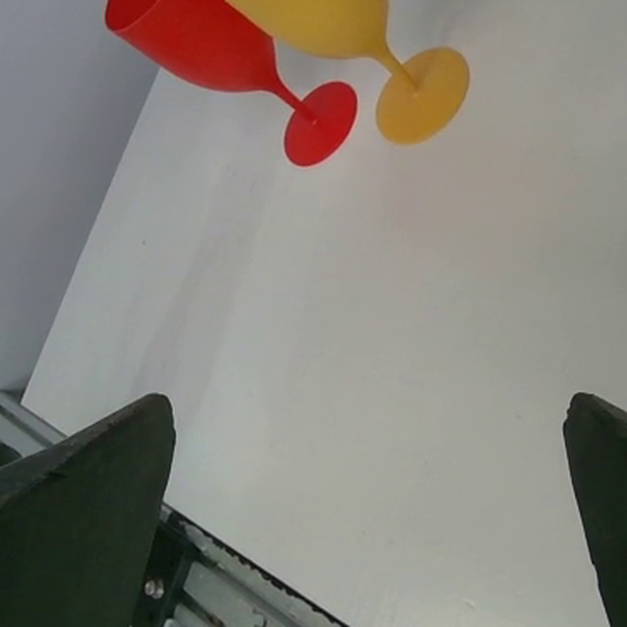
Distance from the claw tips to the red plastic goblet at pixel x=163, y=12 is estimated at 13 inches.
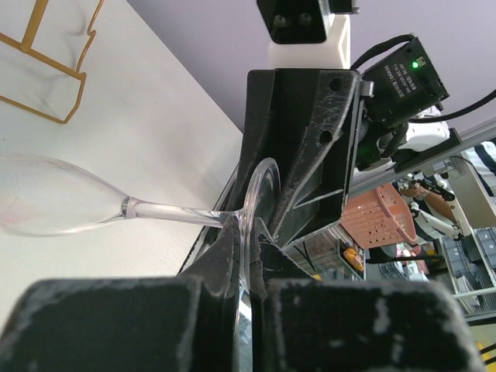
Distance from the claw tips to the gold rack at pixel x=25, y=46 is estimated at 17 inches.
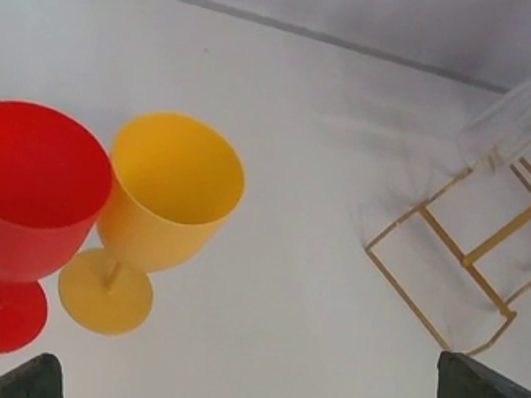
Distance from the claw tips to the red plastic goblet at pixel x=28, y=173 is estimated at 11 inches.
